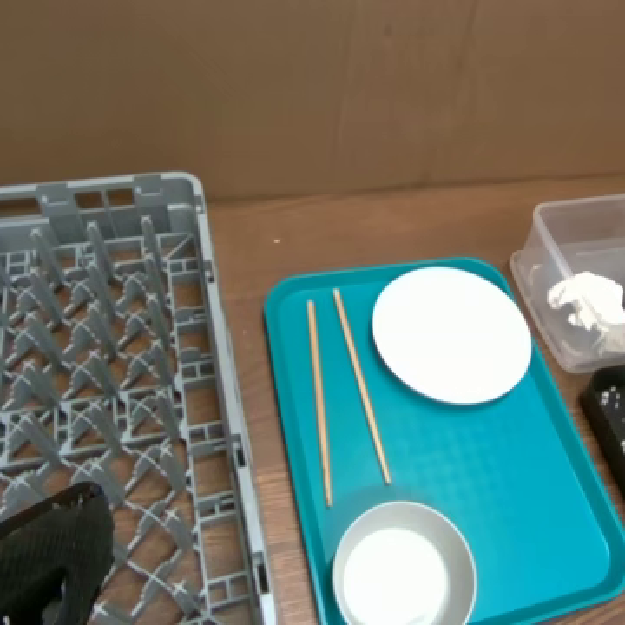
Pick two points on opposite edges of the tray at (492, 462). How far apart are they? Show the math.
Real span ≈ 30.3 cm
Edge pixels: (292, 471), (572, 421)
Apparent span = √((572 - 292)² + (471 - 421)²) = 284 px
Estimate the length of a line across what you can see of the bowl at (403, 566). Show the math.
Real span ≈ 11.9 cm
Edge pixels: (334, 563), (473, 563)
Apparent span = 473 - 334 = 139 px
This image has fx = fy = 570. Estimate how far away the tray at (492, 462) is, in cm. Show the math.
Distance = focal length × real span / apparent span = 570 × 30.3 / 284 = 60.8 cm
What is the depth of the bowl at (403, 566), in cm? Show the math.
Distance = focal length × real span / apparent span = 570 × 11.9 / 139 = 48.8 cm
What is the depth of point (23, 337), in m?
0.564
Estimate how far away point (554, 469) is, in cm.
58.8
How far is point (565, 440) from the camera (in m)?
0.606
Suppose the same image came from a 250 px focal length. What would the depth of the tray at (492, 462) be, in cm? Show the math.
Distance = focal length × real span / apparent span = 250 × 30.3 / 284 = 26.7 cm
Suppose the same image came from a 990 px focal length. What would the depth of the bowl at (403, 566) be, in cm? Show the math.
Distance = focal length × real span / apparent span = 990 × 11.9 / 139 = 84.8 cm
